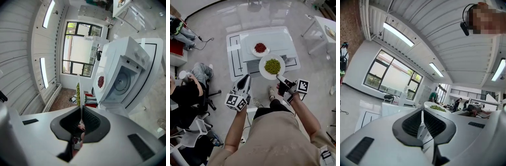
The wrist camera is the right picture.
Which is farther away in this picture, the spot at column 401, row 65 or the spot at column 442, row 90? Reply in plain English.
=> Of the two, the spot at column 401, row 65 and the spot at column 442, row 90, the farther is the spot at column 442, row 90.
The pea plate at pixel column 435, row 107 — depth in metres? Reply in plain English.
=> The distance from the camera to the pea plate at pixel column 435, row 107 is 0.23 m.
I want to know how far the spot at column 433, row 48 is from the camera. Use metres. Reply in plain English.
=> In this image, the depth of the spot at column 433, row 48 is roughly 1.66 m.
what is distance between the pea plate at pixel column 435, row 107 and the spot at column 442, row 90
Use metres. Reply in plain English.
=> The spot at column 442, row 90 lies at a distance from the pea plate at pixel column 435, row 107 of about 6.39 m.
